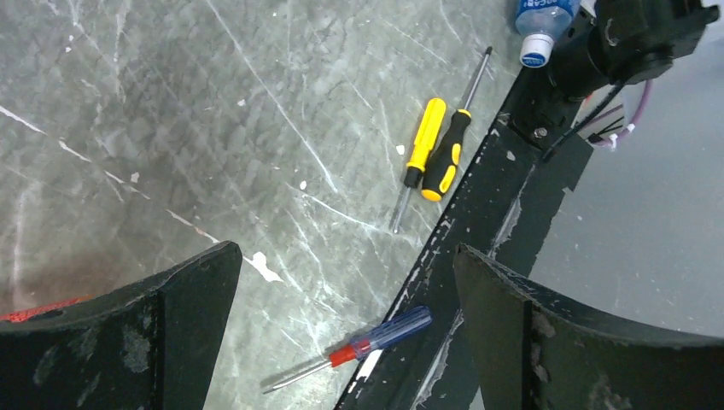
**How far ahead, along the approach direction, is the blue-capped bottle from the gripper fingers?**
Looks like 315 millimetres.

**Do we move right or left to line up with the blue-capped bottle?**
That's right.

